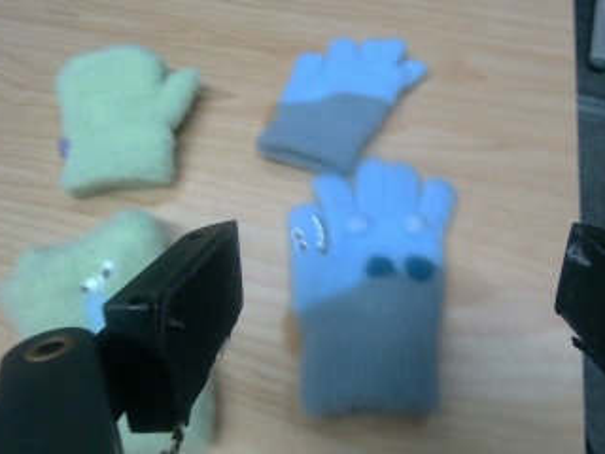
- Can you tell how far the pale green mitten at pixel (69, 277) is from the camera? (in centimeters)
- Approximately 17.7 cm
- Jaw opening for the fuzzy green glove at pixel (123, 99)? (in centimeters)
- Approximately 7.1 cm
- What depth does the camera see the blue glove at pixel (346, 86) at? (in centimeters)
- Approximately 26.4 cm
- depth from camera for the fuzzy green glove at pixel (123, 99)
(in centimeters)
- Approximately 24.8 cm
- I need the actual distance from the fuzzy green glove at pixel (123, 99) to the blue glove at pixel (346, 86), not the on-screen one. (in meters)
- Approximately 0.136 m
